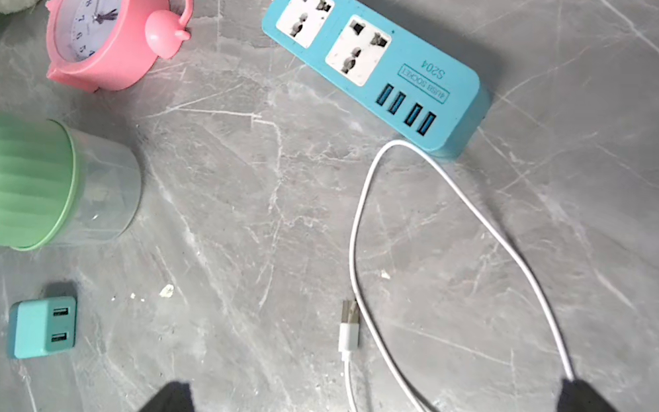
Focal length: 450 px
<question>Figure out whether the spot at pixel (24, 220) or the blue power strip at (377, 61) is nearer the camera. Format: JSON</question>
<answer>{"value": "blue power strip at (377, 61)"}</answer>
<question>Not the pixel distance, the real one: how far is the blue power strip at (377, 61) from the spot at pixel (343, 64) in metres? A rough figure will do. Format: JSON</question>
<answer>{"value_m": 0.02}</answer>
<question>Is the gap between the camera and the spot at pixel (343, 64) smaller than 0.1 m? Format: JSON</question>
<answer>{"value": false}</answer>
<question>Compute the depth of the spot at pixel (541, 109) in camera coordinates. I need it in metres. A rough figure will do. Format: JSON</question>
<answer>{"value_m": 0.24}</answer>
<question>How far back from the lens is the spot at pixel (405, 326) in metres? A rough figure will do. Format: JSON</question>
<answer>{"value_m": 0.27}</answer>
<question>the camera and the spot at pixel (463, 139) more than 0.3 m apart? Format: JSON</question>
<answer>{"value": false}</answer>
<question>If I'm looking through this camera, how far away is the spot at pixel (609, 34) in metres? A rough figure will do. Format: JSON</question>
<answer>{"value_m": 0.23}</answer>
